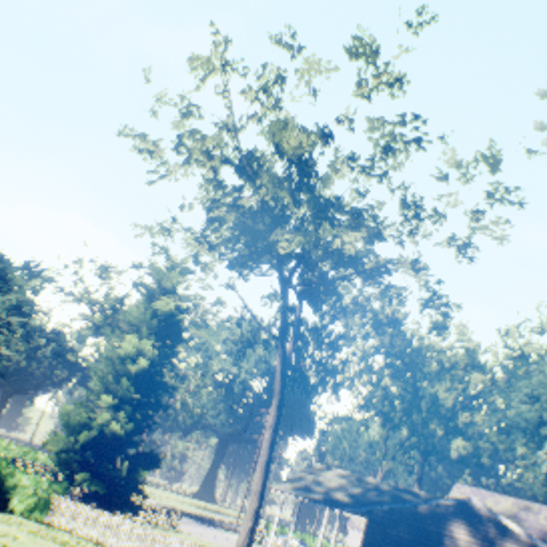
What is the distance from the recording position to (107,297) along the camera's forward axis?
63626 millimetres

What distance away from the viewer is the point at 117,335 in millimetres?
39250

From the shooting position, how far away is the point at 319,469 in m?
39.7

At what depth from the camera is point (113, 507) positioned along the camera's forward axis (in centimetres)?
3623

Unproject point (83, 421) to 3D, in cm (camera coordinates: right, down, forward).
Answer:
(-1073, 843, 3711)

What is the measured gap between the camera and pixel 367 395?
6035 cm

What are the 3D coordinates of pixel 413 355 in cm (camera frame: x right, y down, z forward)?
(1208, 699, 5422)

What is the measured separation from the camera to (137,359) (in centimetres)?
3826

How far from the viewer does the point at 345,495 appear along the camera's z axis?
35491 mm

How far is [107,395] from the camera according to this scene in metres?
36.8

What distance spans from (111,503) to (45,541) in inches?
434

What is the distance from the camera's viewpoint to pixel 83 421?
37.1 metres

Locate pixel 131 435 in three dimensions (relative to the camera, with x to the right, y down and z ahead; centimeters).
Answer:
(-808, 933, 3741)
